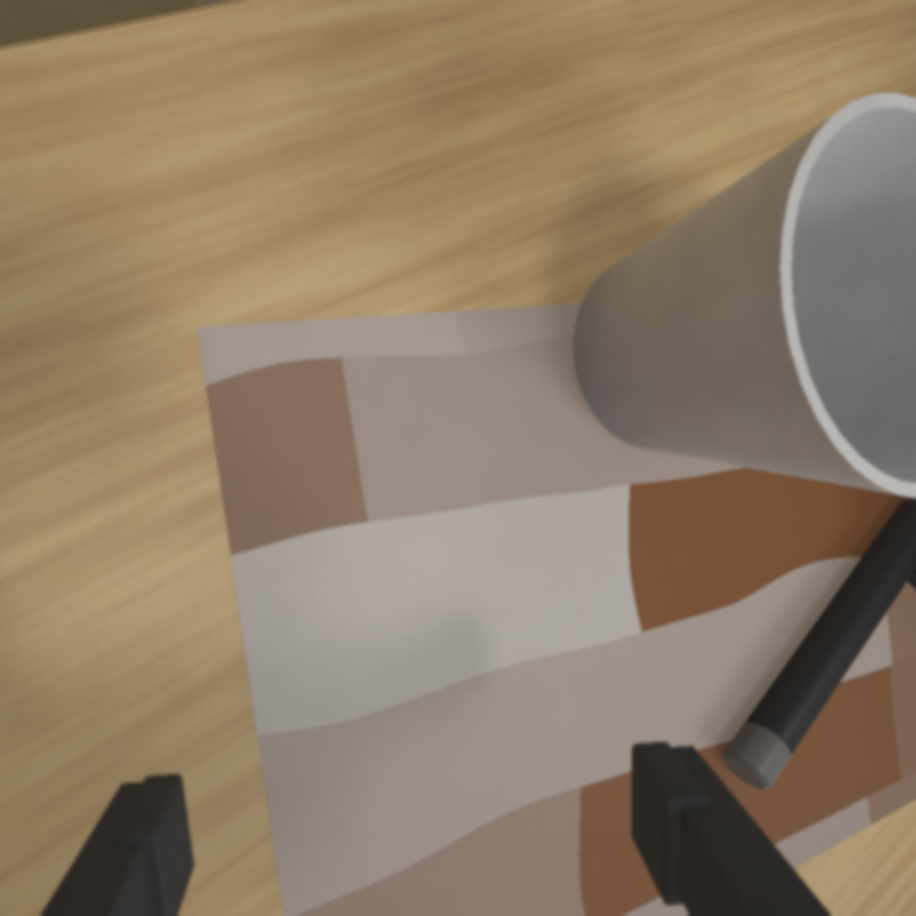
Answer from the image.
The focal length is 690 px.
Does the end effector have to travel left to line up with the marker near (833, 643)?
no

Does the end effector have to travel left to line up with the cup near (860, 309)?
no

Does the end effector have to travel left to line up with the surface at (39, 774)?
yes

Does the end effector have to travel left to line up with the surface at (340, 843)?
yes

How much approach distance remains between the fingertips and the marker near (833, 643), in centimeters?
10.4 cm forward.

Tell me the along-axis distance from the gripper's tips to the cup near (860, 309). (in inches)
3.4 in more.

